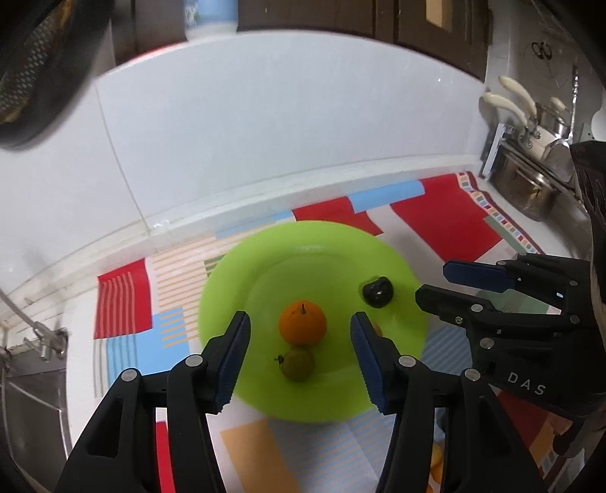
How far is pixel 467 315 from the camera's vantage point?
93 mm

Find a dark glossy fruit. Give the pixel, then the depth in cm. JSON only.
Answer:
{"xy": [377, 291], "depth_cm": 20.5}

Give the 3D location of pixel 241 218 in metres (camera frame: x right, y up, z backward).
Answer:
(-0.074, 0.049, -0.284)

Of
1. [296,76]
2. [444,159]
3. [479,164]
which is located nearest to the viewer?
[296,76]

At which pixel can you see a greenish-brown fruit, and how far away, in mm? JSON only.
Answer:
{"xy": [297, 364], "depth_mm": 163}

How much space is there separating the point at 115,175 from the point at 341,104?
278 mm

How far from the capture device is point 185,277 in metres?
0.25

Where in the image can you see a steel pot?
(526, 189)

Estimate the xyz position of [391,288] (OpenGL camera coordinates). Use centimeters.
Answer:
(8.7, -3.0, -20.8)

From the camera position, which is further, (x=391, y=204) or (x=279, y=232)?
(x=391, y=204)

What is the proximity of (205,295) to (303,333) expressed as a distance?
10.6 centimetres

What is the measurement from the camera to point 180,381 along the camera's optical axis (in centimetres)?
6.4

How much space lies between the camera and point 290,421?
154mm

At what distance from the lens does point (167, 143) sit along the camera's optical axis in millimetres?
194

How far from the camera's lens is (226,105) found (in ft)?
0.64

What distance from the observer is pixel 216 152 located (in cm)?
22.8

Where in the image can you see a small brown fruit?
(376,326)

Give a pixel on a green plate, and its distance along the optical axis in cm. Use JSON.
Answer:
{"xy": [303, 250], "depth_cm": 26.6}

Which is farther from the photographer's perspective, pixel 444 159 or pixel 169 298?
pixel 444 159

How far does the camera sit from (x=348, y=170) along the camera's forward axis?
1.035ft

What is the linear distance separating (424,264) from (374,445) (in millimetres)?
211

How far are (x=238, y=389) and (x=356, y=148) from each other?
0.32m
